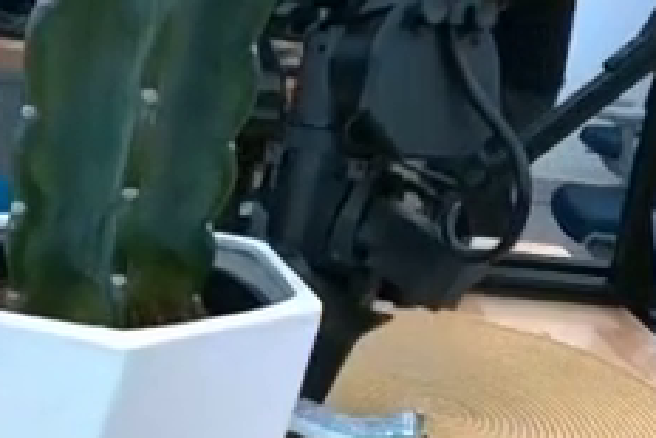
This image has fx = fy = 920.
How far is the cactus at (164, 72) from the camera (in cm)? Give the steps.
Physical size: about 6.5 cm
Edges: (25, 45), (253, 89)
Size in pixels = sqrt((253 - 25)^2 + (89 - 45)^2) = 232 px
Depth = focal length * physical size / size in pixels = 920 * 6.5 / 232 = 25.8 cm
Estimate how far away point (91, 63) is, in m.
0.26
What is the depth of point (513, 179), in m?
0.41
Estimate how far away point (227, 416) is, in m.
0.29
